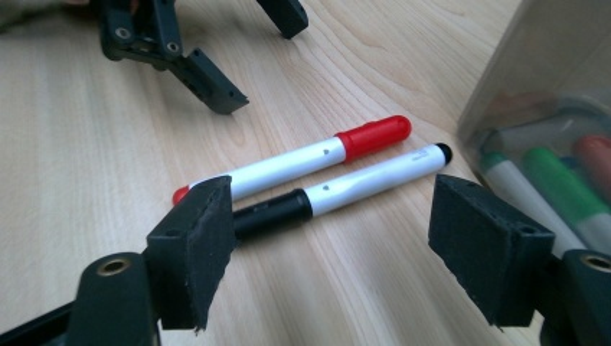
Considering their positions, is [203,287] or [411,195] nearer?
[203,287]

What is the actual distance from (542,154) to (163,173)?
0.609 feet

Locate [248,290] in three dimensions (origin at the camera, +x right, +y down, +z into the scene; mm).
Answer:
(-25, 52, 139)

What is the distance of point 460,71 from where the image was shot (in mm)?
233

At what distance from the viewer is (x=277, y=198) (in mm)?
149

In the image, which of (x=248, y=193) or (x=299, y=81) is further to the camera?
(x=299, y=81)

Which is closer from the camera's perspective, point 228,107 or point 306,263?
point 306,263

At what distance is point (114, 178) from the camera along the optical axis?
16.4 centimetres

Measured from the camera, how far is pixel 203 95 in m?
0.174

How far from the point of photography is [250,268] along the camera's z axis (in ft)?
0.473

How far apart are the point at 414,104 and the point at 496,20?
14.4 centimetres

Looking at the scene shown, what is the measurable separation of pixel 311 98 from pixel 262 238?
0.100m

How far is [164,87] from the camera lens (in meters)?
0.202

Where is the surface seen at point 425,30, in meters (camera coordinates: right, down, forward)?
(0.100, -0.118, 0.259)

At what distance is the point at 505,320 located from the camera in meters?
0.071

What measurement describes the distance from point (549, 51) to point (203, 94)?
15.9cm

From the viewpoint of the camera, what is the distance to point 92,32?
0.228 metres

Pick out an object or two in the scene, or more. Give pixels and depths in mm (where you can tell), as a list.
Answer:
- red-capped marker [303,163]: 161 mm
- black-capped marker [346,188]: 156 mm
- clear box [532,65]
